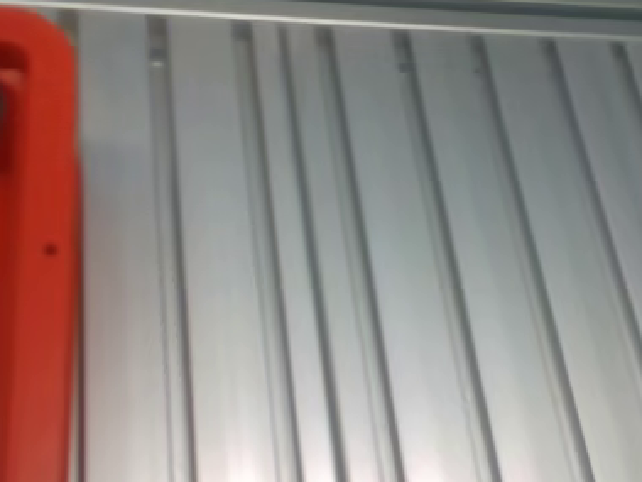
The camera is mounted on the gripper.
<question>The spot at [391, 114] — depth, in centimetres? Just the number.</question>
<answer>49.1</answer>
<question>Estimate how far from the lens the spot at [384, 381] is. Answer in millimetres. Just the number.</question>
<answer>419</answer>
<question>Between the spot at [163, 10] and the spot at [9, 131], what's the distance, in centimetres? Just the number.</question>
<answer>12.2</answer>
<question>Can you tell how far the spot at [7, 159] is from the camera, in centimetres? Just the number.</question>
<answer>41.7</answer>
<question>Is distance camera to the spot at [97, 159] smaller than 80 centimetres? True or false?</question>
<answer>True</answer>
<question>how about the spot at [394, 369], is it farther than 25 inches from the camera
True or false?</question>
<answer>False</answer>
